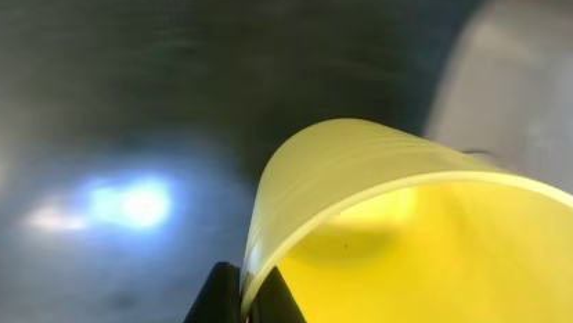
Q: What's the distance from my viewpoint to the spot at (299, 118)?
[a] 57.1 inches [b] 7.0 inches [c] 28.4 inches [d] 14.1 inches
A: [b]
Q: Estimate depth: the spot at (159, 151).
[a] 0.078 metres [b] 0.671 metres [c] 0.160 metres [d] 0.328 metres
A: [c]
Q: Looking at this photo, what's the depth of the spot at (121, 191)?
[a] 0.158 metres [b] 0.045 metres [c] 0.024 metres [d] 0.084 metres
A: [a]
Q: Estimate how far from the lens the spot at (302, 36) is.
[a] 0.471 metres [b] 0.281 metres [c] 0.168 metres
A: [c]
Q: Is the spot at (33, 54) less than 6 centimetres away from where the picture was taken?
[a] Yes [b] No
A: [b]
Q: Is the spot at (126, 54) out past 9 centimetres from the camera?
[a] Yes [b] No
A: [a]
